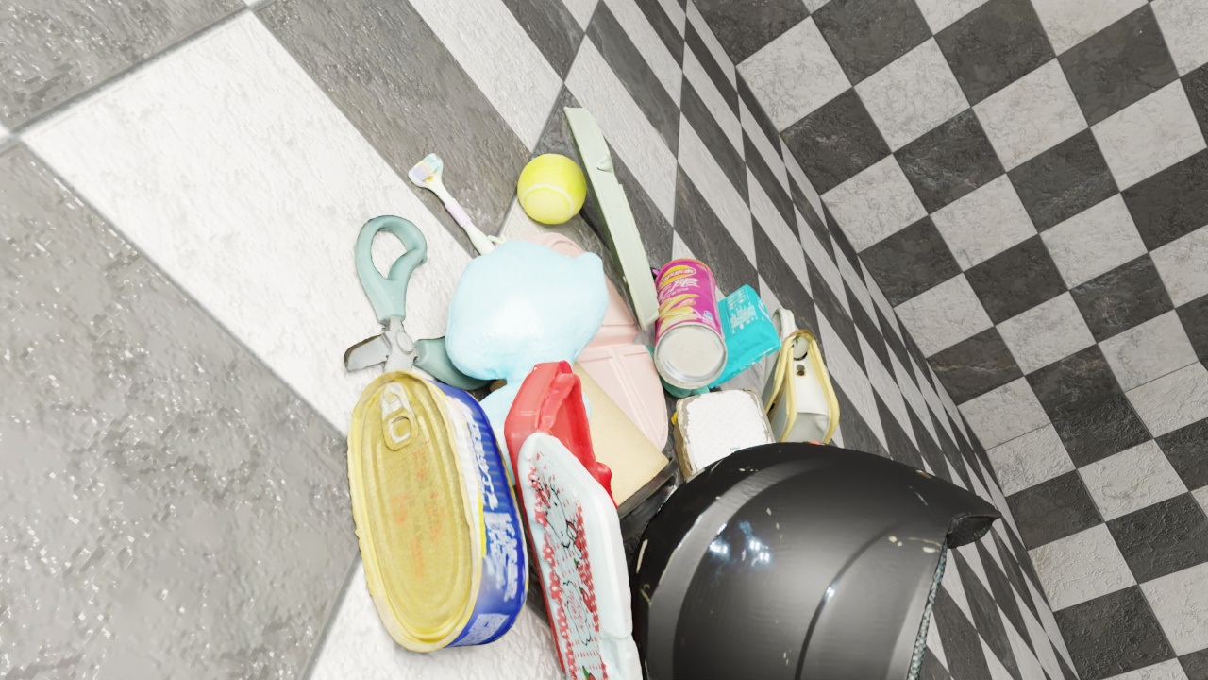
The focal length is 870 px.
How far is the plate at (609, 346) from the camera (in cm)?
75.8
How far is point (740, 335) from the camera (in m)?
0.979
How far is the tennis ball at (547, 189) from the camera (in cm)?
81.7
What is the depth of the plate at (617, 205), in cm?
84.6
